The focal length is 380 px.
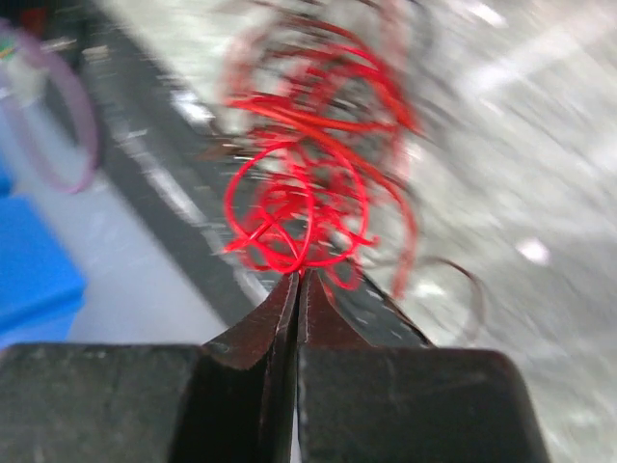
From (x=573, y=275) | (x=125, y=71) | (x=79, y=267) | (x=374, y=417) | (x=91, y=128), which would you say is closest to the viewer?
(x=374, y=417)

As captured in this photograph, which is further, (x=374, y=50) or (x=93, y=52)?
(x=93, y=52)

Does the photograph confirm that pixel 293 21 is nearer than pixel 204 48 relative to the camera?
Yes

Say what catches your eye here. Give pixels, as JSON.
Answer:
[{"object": "cables", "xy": [308, 183]}]

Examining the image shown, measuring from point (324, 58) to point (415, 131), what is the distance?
0.213 feet

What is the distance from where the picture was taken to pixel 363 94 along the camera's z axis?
0.198 metres

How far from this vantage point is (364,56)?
0.192 m

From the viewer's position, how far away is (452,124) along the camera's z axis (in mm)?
179

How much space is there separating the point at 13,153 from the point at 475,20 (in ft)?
1.526

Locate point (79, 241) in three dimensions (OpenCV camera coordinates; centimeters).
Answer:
(-23.6, 1.2, 37.5)

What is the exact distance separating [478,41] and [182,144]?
20.1 centimetres

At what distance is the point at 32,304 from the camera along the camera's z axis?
0.345 metres

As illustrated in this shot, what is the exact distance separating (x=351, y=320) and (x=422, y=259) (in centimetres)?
6.1

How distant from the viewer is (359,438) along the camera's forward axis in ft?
0.094

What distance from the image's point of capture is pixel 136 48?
0.909ft

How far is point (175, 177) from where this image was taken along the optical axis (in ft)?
0.926

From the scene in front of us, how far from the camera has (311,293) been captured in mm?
112

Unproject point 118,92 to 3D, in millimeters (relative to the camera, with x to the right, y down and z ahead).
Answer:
(-157, -109, 297)
